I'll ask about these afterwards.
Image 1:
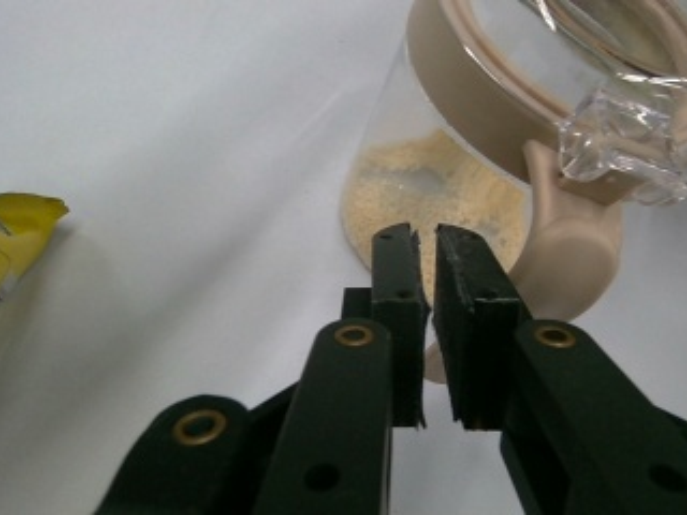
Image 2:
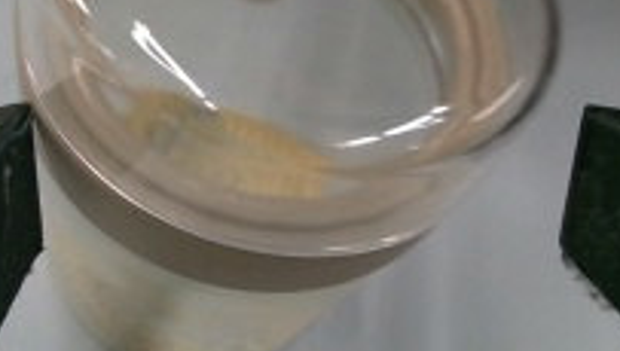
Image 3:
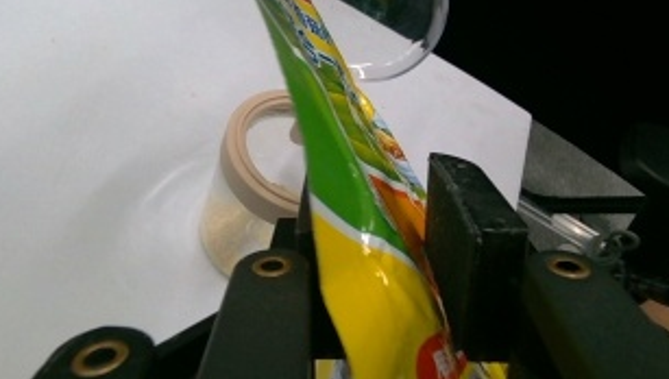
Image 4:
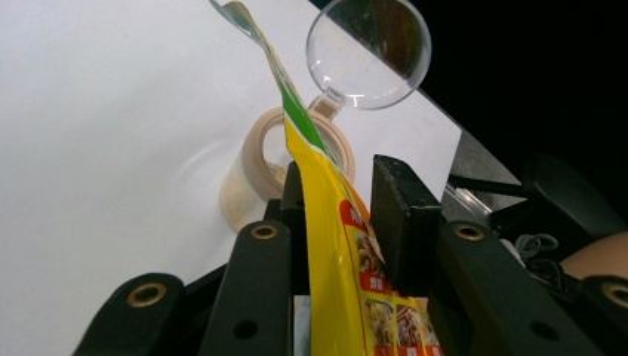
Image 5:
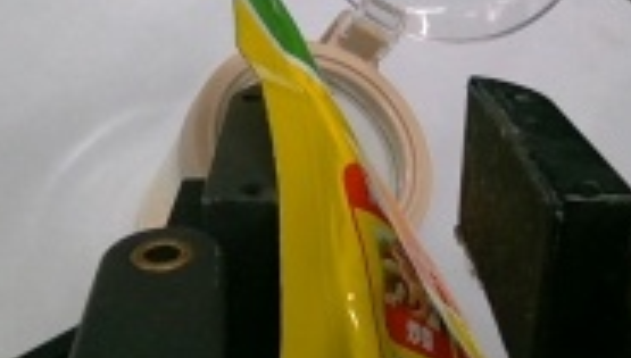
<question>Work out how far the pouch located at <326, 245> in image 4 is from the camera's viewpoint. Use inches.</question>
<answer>3.3 inches</answer>
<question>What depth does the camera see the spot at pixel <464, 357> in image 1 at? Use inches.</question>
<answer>3.1 inches</answer>
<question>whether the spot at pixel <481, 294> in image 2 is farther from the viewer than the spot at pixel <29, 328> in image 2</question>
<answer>yep</answer>
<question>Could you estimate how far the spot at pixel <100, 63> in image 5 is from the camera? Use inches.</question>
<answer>12.4 inches</answer>
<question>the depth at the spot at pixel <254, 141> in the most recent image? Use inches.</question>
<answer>3.7 inches</answer>
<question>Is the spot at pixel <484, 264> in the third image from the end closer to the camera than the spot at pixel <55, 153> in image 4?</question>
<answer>yep</answer>
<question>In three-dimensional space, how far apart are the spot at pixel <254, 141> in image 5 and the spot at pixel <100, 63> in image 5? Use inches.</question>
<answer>9.5 inches</answer>
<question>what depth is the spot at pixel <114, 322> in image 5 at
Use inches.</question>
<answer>2.5 inches</answer>
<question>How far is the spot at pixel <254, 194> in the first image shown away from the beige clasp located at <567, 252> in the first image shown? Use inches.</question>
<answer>4.8 inches</answer>
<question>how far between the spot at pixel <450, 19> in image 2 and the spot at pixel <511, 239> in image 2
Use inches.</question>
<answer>5.1 inches</answer>
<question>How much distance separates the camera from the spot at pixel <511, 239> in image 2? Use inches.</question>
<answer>8.4 inches</answer>
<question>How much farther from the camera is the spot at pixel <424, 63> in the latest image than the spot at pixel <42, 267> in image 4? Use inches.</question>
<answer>6.9 inches</answer>
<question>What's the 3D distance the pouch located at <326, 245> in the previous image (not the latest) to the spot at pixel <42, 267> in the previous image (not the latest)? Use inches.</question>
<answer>8.8 inches</answer>
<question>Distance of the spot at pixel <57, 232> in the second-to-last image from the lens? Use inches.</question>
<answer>8.6 inches</answer>
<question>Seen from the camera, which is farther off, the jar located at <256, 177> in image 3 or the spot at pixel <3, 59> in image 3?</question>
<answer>the spot at pixel <3, 59> in image 3</answer>
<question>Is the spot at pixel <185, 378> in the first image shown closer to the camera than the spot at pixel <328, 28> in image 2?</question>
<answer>nope</answer>
